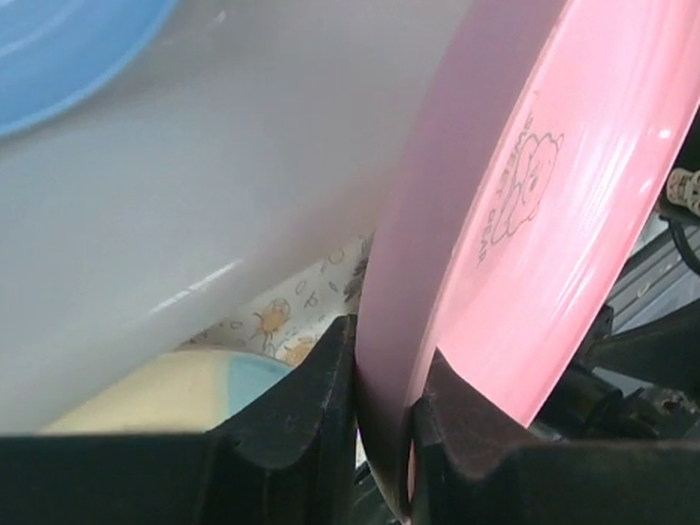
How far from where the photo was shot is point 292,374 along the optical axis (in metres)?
0.11

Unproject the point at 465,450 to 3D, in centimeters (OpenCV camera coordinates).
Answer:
(1.4, 2.3, 7.1)

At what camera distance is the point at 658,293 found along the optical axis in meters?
0.61

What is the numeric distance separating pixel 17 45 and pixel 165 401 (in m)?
0.13

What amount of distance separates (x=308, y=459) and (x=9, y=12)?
0.594 ft

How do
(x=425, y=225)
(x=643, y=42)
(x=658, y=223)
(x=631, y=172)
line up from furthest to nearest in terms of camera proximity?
1. (x=658, y=223)
2. (x=631, y=172)
3. (x=643, y=42)
4. (x=425, y=225)

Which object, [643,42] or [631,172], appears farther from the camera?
[631,172]

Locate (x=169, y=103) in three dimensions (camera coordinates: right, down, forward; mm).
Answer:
(-61, -54, 203)

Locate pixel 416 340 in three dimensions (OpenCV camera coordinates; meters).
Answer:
(0.011, 0.013, 0.095)

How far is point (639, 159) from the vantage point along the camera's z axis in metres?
0.22

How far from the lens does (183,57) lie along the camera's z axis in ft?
0.73

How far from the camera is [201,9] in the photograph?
22.6 cm

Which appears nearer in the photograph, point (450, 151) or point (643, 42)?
point (450, 151)

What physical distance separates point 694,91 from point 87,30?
21.2 centimetres

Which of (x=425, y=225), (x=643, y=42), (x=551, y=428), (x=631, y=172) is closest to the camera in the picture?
(x=425, y=225)

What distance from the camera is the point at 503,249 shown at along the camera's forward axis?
206mm

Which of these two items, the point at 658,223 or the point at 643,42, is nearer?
the point at 643,42

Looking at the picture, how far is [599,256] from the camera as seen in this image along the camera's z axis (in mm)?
236

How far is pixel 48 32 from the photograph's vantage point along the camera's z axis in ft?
0.61

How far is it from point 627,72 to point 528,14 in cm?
14.1

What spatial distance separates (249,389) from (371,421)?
0.516 feet

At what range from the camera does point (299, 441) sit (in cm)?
7.5

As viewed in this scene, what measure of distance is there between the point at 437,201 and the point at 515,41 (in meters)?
0.03
